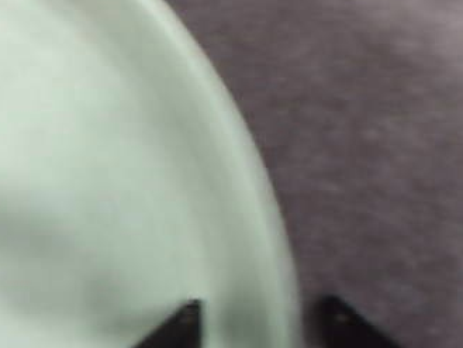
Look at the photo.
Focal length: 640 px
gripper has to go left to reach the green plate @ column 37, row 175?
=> Yes
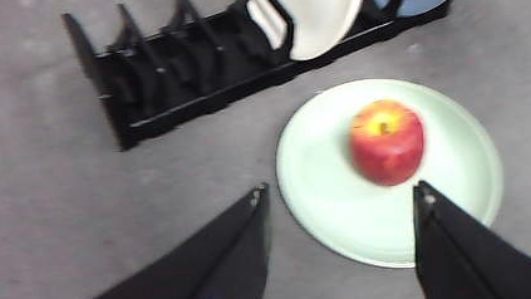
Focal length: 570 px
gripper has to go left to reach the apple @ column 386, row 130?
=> No
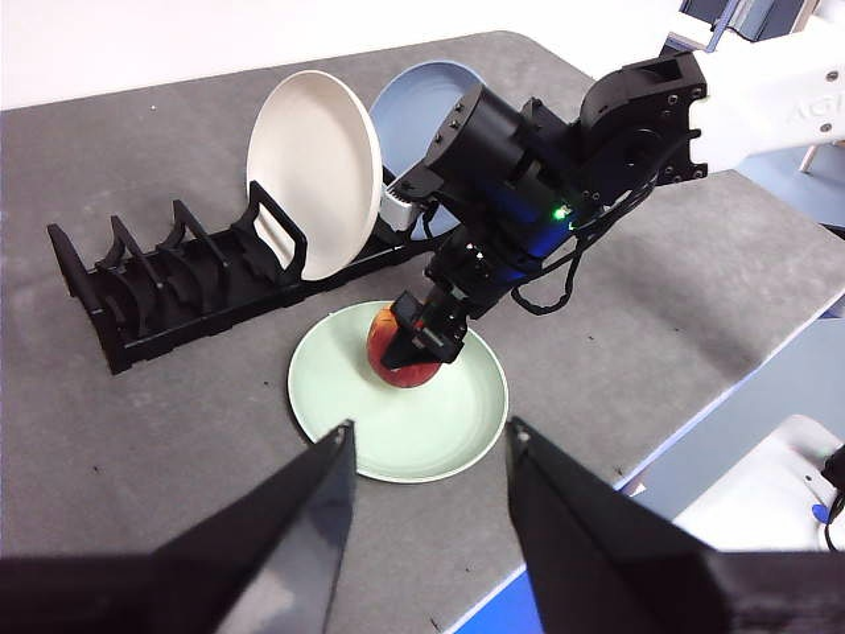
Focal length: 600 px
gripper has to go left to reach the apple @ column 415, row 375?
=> Yes
